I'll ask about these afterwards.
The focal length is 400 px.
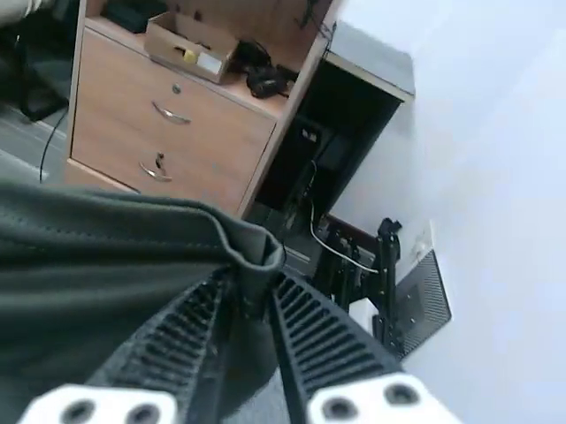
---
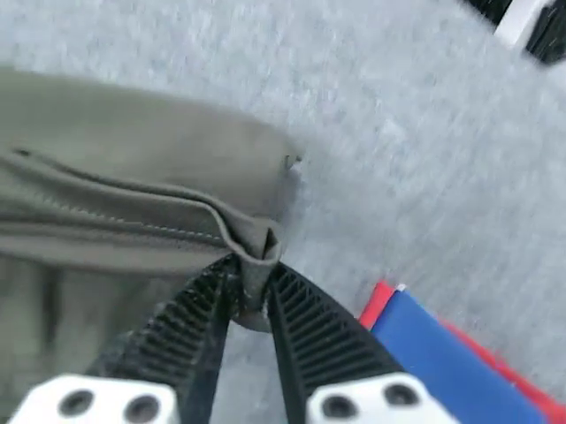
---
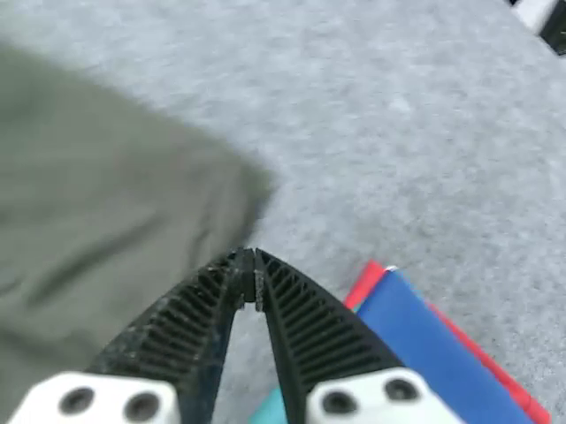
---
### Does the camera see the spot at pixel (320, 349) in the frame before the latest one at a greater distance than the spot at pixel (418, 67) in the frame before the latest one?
nope

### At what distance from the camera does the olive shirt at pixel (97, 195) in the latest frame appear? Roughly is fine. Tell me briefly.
Somewhere near 230 millimeters.

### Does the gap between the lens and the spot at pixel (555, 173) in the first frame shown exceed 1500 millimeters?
nope

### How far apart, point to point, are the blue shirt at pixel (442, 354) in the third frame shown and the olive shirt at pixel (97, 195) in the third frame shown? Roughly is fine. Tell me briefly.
Around 207 millimeters.

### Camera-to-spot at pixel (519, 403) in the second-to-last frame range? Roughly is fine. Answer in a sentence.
The camera is 212 millimeters from the spot at pixel (519, 403) in the second-to-last frame.

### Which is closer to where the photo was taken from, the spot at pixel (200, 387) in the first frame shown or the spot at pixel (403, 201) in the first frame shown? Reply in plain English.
The spot at pixel (200, 387) in the first frame shown, by the look of it.

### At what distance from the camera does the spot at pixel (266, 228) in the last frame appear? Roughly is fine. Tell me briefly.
Roughly 252 millimeters from the viewpoint.

